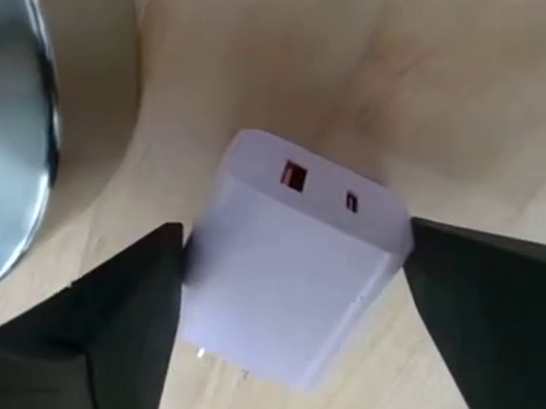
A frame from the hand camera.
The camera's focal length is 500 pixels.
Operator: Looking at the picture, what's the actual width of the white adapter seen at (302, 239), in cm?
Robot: About 4 centimeters.
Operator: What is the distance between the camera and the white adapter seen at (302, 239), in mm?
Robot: About 97 millimeters.
